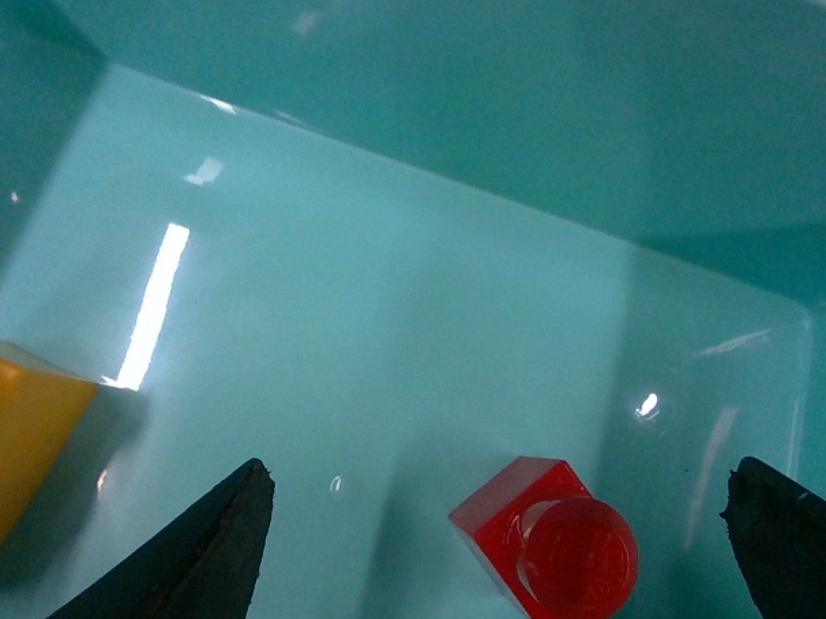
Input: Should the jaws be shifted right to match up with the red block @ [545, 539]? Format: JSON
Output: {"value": true}
